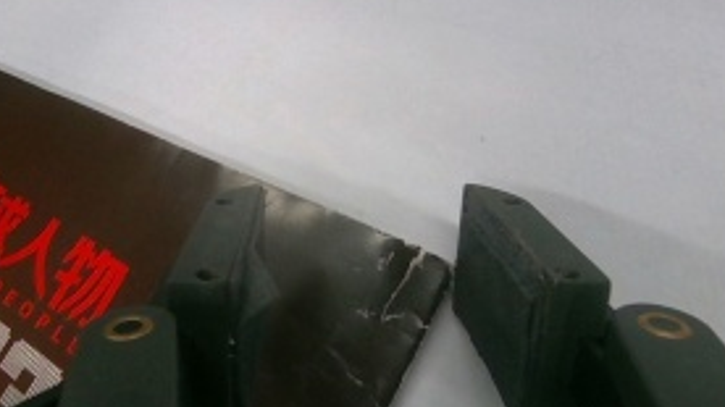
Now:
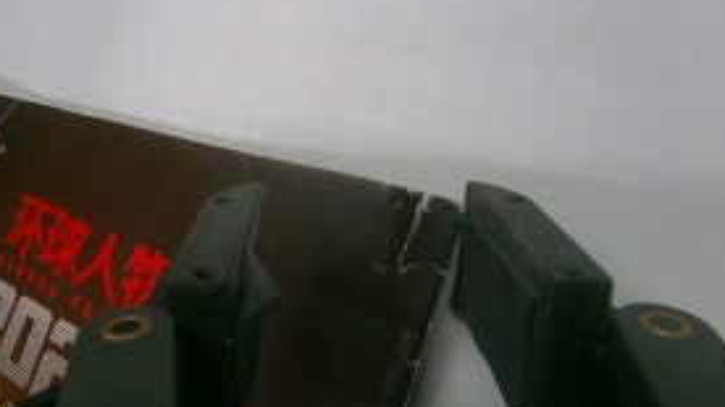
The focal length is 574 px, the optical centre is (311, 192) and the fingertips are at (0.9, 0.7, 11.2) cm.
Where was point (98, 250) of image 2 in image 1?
[35, 235]
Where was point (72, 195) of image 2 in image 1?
[14, 171]
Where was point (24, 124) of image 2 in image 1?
out of view
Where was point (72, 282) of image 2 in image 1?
out of view
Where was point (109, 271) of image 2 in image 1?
[43, 260]
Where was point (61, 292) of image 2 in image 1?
out of view
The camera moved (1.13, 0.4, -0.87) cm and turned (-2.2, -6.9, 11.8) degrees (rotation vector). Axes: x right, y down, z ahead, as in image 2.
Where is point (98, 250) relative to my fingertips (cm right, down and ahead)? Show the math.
Match in image 1: (35, 235)
Lens distortion: small
With the camera's turn undone = (35, 235) rotated by (2.2, 6.9, -11.8) degrees = (128, 257)
Shift in x = 128 − 98 = 30 px
Pixels from centre = 128 − 311 = -183 px
Depth = (focal length × move right − pixels from centre × move ahead) ÷ shift = (574 × 1.13 − (-183) × (-0.87)) ÷ 30 = (648.62 − 159.21) ÷ 30 = 489.41 ÷ 30 = 16.3 cm
Right of the camera = (x − centre x) × depth ÷ focal length = (98 − 311) × 16.3 ÷ 574 = -6.0 cm
Down from the camera = (y − centre y) × depth ÷ focal length = (250 − 192) × 16.3 ÷ 574 = 1.6 cm
Offset = (right, down, depth) − fingertips = (-6.0, 1.6, 16.3) − (0.9, 0.7, 11.2) = (-6.9, 0.9, 5.1) cm
Between the fingers? no
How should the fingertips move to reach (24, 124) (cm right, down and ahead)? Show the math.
Match in image 1: out of view, so can't triangulate
Estimated depth ≈ 19.1 cm
Right of the camera = (x − centre x) × depth ÷ focal length = (24 − 311) × 19.1 ÷ 574 = -9.6 cm
Down from the camera = (y − centre y) × depth ÷ focal length = (124 − 192) × 19.1 ÷ 574 = -2.3 cm
Offset = (right, down, depth) − fingertips = (-9.6, -2.3, 19.1) − (0.9, 0.7, 11.2) = (-10.5, -3.0, 7.9) cm
Between the fingers? no
